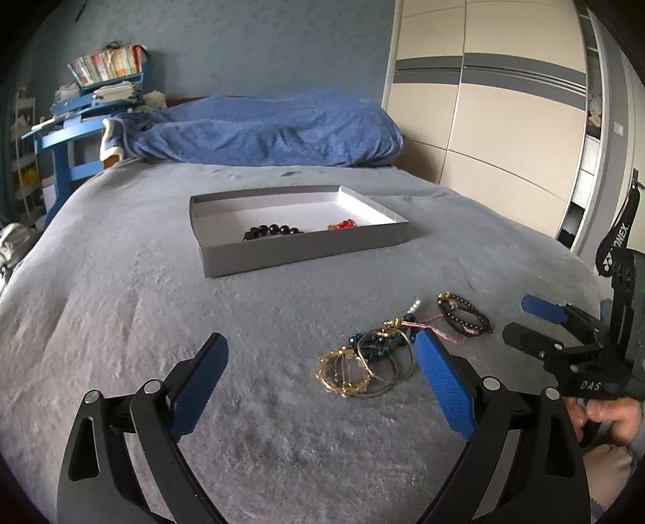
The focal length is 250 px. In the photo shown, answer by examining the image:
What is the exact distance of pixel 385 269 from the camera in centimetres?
30.1

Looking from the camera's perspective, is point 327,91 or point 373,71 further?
point 373,71

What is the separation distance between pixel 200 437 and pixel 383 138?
1198 millimetres

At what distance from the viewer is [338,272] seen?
0.280 meters

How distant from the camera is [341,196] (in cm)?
48.9

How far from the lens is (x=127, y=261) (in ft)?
0.780

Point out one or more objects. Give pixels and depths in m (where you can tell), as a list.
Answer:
- black bead bracelet [272, 231]
- shallow grey tray [306, 248]: 0.283 m

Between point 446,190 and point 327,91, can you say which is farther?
point 327,91

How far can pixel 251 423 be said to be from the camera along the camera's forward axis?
123 mm

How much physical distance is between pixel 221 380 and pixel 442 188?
39.39 inches

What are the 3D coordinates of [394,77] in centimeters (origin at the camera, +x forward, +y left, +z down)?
(167.8, -63.6, -168.0)

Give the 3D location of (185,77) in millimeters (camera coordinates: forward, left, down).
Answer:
(1142, 948, -1300)

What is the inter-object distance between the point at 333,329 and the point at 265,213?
267mm

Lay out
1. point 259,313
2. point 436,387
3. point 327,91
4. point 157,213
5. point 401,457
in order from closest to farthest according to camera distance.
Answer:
point 436,387 < point 401,457 < point 259,313 < point 157,213 < point 327,91

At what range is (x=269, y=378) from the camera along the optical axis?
155 millimetres

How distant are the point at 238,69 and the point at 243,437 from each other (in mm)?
1969

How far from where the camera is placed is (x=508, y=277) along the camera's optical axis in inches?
12.79

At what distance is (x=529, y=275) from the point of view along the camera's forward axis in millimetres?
337
